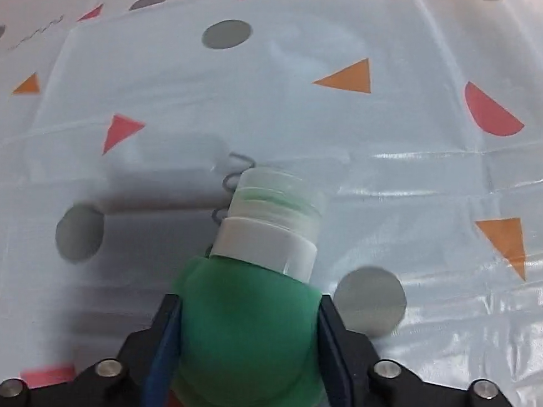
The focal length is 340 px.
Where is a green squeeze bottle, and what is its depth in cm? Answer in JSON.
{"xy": [247, 375], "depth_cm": 9.5}
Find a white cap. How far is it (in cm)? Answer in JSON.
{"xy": [271, 225], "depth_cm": 11.3}
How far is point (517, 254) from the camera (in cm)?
12.1
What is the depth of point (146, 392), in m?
0.071
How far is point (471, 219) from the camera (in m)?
0.132
